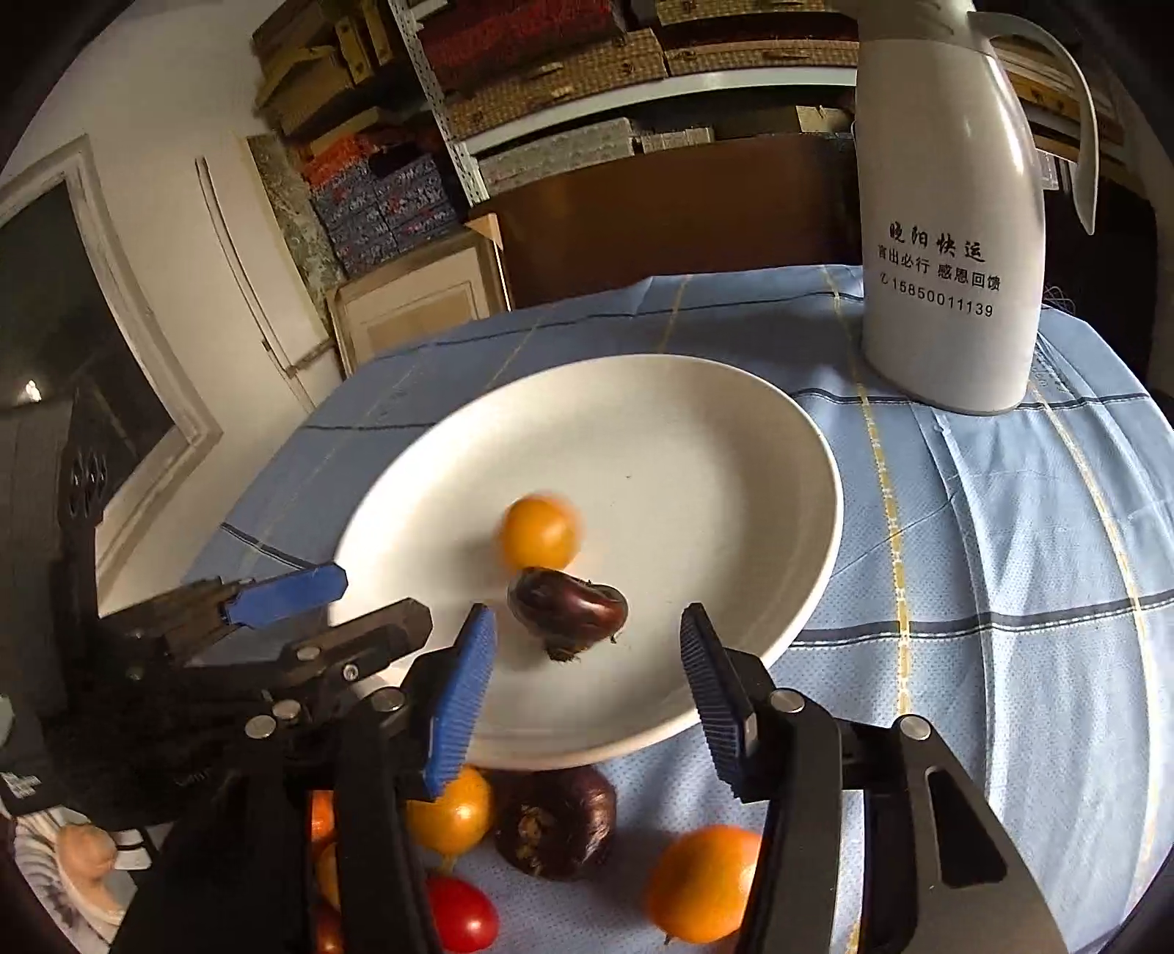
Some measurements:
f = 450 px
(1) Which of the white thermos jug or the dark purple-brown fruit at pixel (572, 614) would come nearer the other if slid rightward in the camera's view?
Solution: the dark purple-brown fruit
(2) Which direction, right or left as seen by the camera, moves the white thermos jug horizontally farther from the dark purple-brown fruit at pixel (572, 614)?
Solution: right
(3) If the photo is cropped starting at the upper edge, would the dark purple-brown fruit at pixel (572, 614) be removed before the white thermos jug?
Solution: no
